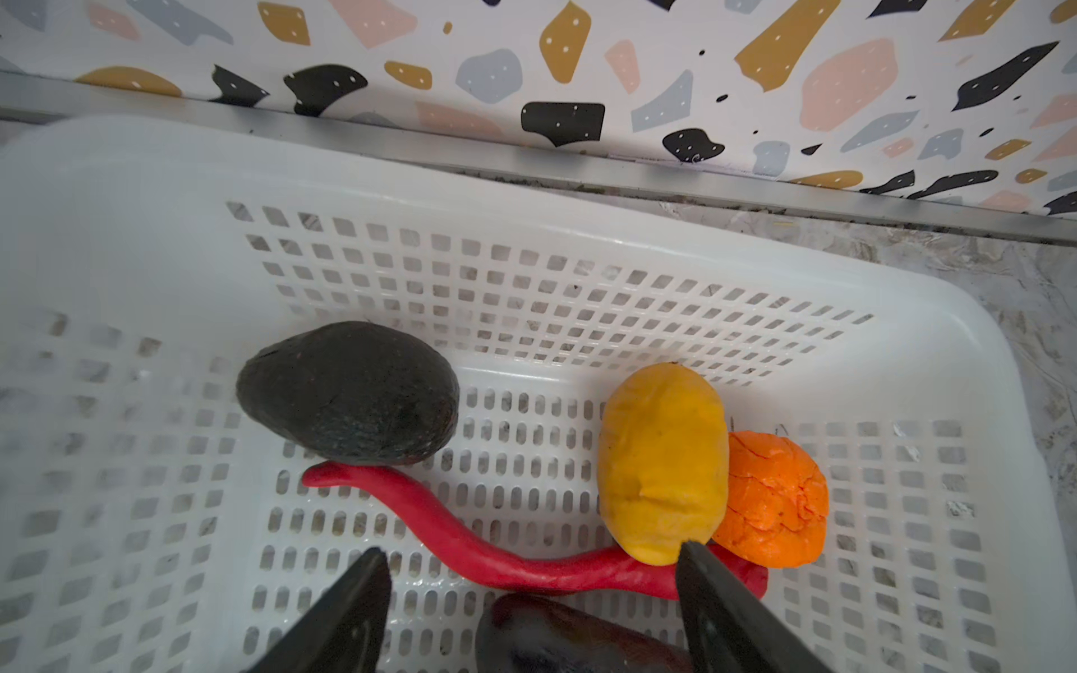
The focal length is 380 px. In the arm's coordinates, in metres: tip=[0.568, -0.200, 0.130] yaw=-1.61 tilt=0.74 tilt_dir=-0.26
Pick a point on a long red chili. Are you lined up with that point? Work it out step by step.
Long red chili: pixel (603, 568)
Going straight down, the gripper lands at: (488, 512)
Error right in the image ≈ 0.055 m
Error up in the image ≈ -0.024 m
Image right, in the arm's axes = (cos(yaw), sin(yaw)) = (cos(-1.61), sin(-1.61)) = (-0.039, -0.999)
Image up, in the arm's axes = (-sin(yaw), cos(yaw)) = (0.999, -0.039)
Move = error right × image right + error up × image up = 0.055 × (-0.039, -0.999) + (-0.024) × (0.999, -0.039) = (-0.026, -0.054) m
New position = tip + move = (0.568, -0.200) + (-0.026, -0.054) = (0.542, -0.254) m
Distance to move = √((-0.026)² + (-0.054)²) = 0.060 m
Lined up (within 0.02 m)? 0.060 ≥ 0.02, so no
